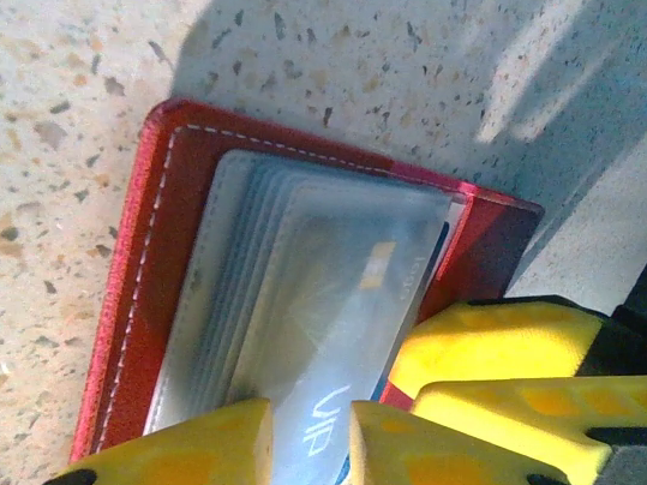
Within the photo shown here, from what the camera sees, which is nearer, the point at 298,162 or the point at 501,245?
the point at 298,162

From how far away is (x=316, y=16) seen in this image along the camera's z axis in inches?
3.07

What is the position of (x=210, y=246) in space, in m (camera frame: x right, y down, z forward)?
(-0.018, 0.001, 0.072)

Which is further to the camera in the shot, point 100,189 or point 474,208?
point 474,208

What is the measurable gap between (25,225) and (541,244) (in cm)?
21.4

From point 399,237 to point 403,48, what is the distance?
0.128ft

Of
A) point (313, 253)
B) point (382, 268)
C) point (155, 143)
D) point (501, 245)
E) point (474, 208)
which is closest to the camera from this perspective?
point (155, 143)

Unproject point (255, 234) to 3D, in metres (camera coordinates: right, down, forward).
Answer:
(-0.011, -0.001, 0.073)

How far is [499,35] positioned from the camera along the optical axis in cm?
11.9

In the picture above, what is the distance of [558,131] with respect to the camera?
0.17 meters

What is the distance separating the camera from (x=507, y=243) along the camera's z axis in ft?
0.57

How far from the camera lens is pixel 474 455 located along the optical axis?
0.07 m

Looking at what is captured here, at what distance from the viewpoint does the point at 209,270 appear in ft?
0.24

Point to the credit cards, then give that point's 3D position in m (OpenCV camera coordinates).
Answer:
[340, 337], at (0.004, 0.021, 0.102)

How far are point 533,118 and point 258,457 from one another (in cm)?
13.5

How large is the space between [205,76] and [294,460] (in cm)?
8.9

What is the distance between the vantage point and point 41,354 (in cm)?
6.9

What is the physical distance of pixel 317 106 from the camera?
0.09m
